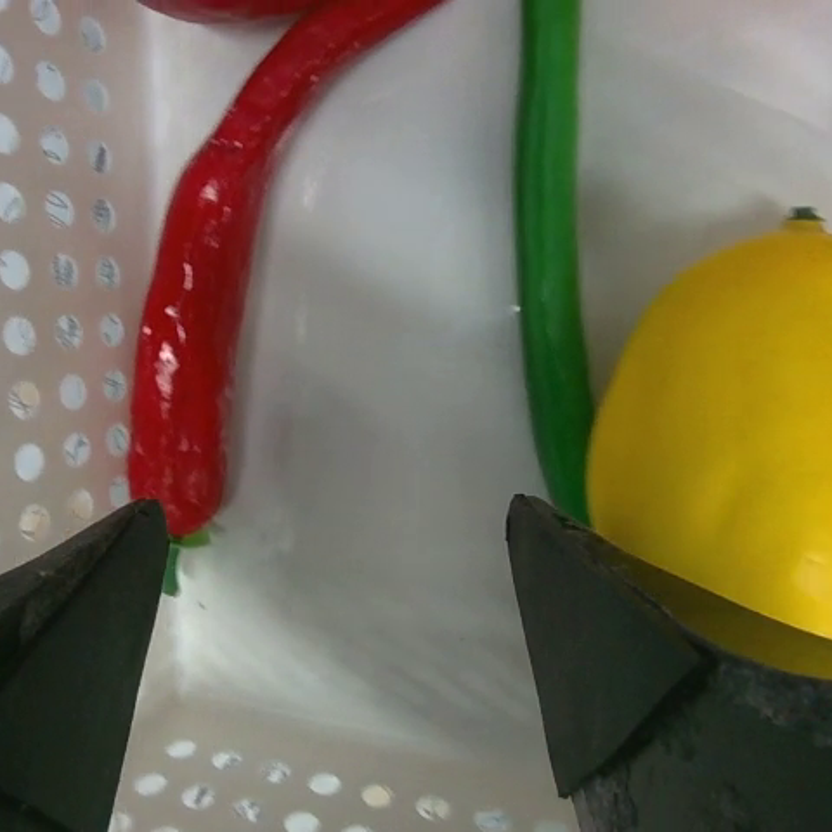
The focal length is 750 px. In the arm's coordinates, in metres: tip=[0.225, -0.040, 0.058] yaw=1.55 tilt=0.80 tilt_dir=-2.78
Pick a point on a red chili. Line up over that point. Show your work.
Red chili: at (212, 217)
Where the gripper would land: (411, 466)
Offset right in the picture ≈ -0.041 m
Offset up in the picture ≈ 0.063 m
Picture right, in the arm's axes = (cos(yaw), sin(yaw)) = (cos(1.55), sin(1.55)) = (0.021, 1.000)
Picture up, in the arm's axes = (-sin(yaw), cos(yaw)) = (-1.000, 0.021)
Move = offset right × picture right + offset up × picture up = -0.041 × (0.021, 1.000) + 0.063 × (-1.000, 0.021) = (-0.064, -0.040) m
New position = tip + move = (0.225, -0.040) + (-0.064, -0.040) = (0.161, -0.080) m
Length of the move = √((-0.064)² + (-0.040)²) = 0.075 m
Lined up already (within 0.02 m)? 0.075 ≥ 0.02, so no
